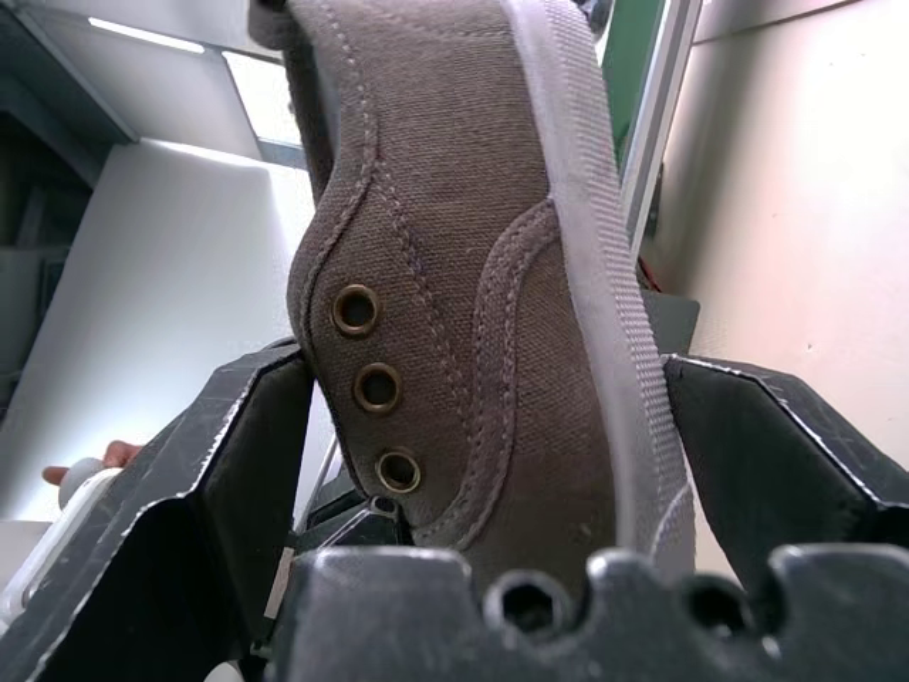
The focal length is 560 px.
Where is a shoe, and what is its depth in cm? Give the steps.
Position in the image: (462, 242)
Edge pixels: (293, 325), (628, 253)
Apparent size = √((628 − 293)² + (325 − 253)²) = 343 px
Physical size ≈ 5.8 cm
Distance from the camera = focal length × physical size ÷ apparent size = 560 × 5.8 ÷ 343 = 9.5 cm
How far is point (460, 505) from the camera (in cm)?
9.7
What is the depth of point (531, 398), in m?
0.091
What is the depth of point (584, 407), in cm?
9.2
